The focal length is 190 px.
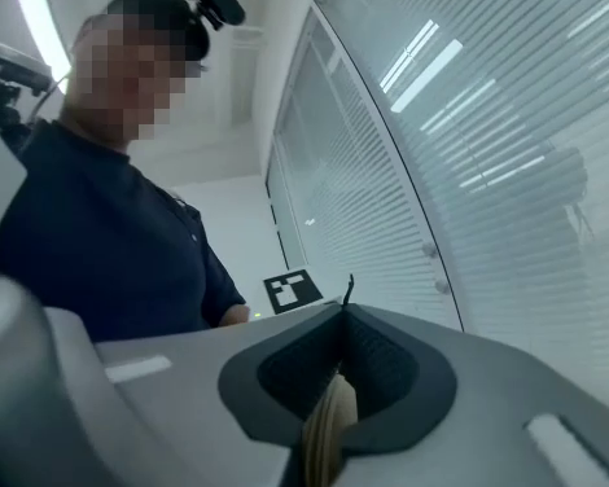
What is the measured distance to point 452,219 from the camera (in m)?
0.35

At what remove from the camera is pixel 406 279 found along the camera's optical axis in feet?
1.81

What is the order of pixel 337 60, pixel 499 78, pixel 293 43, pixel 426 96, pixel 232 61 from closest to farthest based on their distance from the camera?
pixel 499 78, pixel 426 96, pixel 337 60, pixel 293 43, pixel 232 61

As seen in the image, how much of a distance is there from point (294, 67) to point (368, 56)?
0.77 m

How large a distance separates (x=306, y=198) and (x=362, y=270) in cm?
63.4

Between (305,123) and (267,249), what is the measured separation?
1724mm

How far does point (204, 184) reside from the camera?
2407mm

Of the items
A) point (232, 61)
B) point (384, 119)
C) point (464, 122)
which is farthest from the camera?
point (232, 61)

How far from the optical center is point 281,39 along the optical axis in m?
0.92

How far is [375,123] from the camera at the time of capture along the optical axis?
48.1 cm

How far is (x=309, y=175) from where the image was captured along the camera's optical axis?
1.12 meters

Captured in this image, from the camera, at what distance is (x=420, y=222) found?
1.431ft

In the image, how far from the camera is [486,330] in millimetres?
325

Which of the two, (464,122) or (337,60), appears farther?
(337,60)

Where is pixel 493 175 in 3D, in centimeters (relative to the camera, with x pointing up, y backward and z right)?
(11.4, -24.1, 34.3)

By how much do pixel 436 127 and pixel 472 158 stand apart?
11.3cm

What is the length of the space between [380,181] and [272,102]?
136.7 centimetres

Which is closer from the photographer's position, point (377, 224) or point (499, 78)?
point (499, 78)

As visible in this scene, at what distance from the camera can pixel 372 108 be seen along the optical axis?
46.9cm

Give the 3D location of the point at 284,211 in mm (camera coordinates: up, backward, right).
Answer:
(297, -1855, -195)

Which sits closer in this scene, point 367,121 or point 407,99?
point 407,99

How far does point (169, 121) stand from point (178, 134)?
0.778 ft

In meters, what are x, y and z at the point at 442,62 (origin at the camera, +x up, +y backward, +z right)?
(0.376, -0.235, 0.277)
